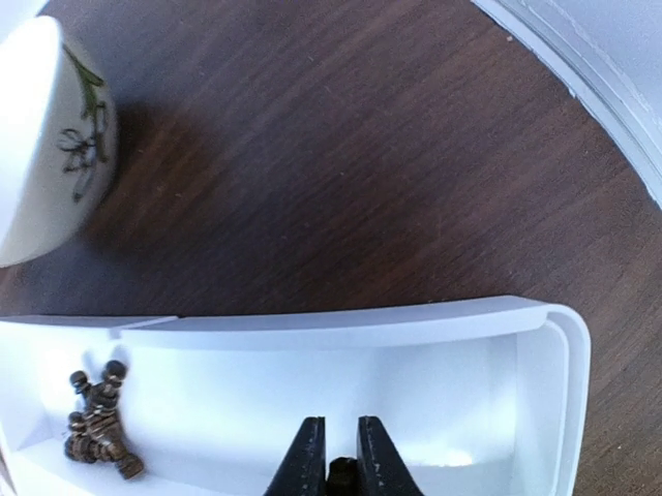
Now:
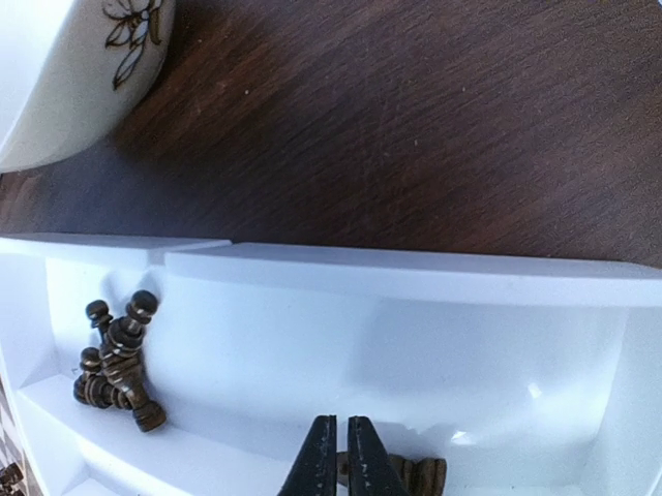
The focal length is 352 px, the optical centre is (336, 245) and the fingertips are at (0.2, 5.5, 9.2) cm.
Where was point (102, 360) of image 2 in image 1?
[86, 420]
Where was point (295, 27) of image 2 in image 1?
[211, 136]
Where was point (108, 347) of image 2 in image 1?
[89, 409]
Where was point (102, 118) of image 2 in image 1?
[68, 224]
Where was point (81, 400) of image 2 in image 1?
[71, 457]
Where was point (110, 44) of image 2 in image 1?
[66, 170]
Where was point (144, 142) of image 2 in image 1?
[104, 238]
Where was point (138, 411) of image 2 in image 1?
[119, 462]
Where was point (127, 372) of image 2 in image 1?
[107, 428]
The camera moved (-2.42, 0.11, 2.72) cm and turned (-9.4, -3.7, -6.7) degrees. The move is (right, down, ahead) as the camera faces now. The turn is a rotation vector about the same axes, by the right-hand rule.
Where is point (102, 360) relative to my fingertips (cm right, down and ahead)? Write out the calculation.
Same point in image 1: (86, 420)
Lens distortion: too large to triangulate
Depth ≈ 11.9 cm
Right of the camera ≈ -9.8 cm
Down from the camera ≈ 4.8 cm
From the fingertips = (right, down, depth) − fingertips = (-9.8, 4.8, 11.9) − (0.2, 5.5, 9.2) = (-10.0, -0.7, 2.7) cm
Between the fingers? no
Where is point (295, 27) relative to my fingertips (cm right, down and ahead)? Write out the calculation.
Same point in image 1: (211, 136)
Lens distortion: too large to triangulate
Depth ≈ 10.6 cm
Right of the camera ≈ -1.4 cm
Down from the camera ≈ -7.6 cm
From the fingertips = (right, down, depth) − fingertips = (-1.4, -7.6, 10.6) − (0.2, 5.5, 9.2) = (-1.6, -13.1, 1.4) cm
Between the fingers? no
